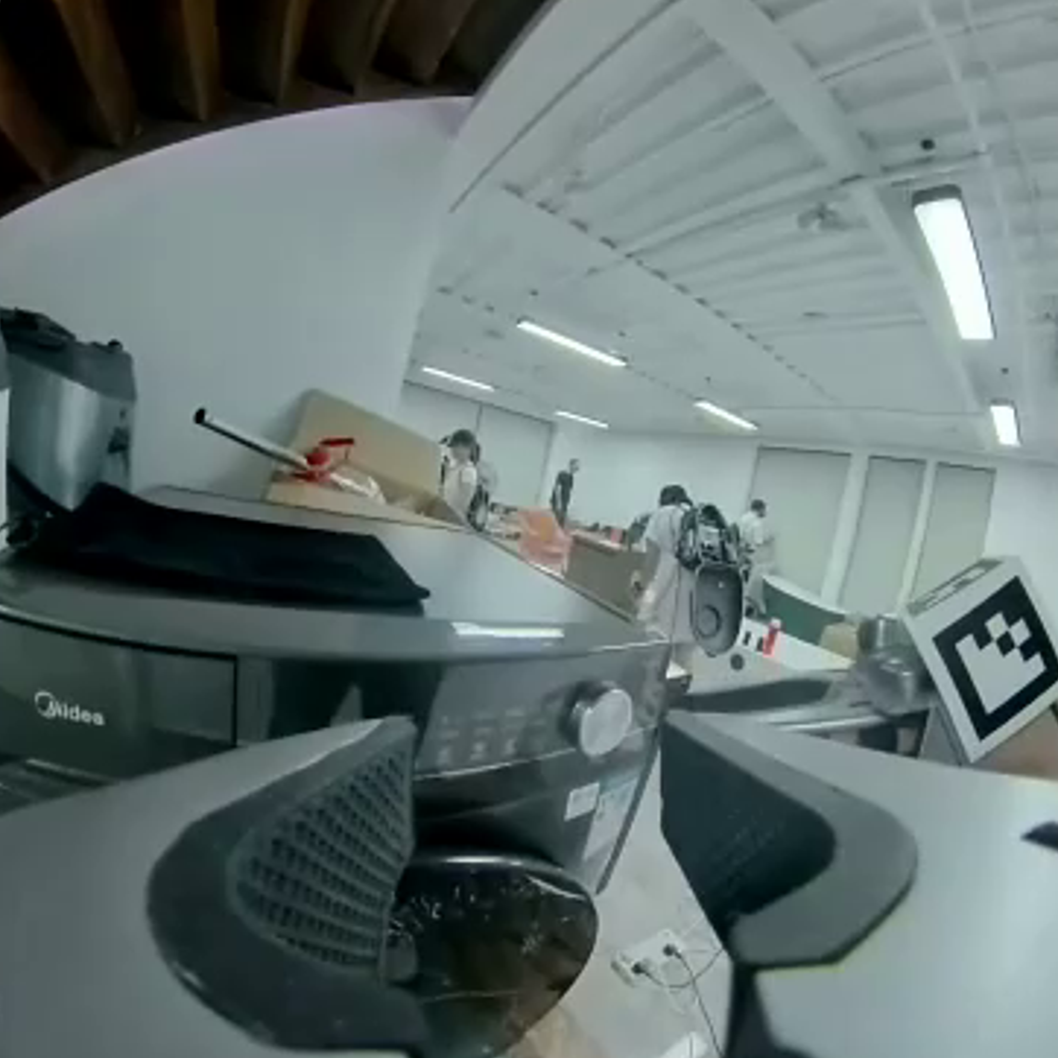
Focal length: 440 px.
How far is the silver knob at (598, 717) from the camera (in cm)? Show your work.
Actual span ≈ 6.1 cm
Endpoints: (575, 741), (625, 691)
Span in pixels = sqrt((625 - 575)^2 + (741 - 691)^2) = 71 px
Distance from the camera = focal length * actual span / span in pixels = 440 * 6.1 / 71 = 37.8 cm
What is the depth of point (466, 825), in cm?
30.8
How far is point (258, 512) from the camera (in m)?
0.557
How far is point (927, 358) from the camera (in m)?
2.705
